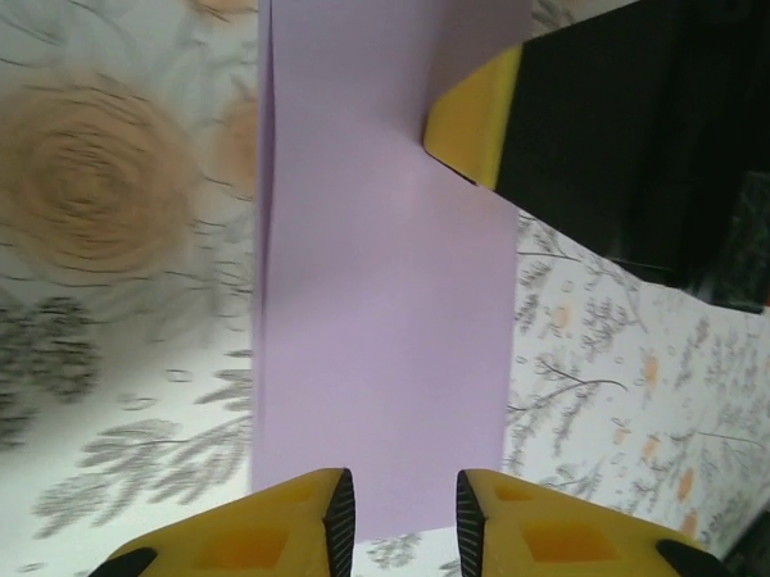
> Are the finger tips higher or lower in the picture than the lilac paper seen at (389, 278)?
lower
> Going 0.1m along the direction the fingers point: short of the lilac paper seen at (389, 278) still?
no
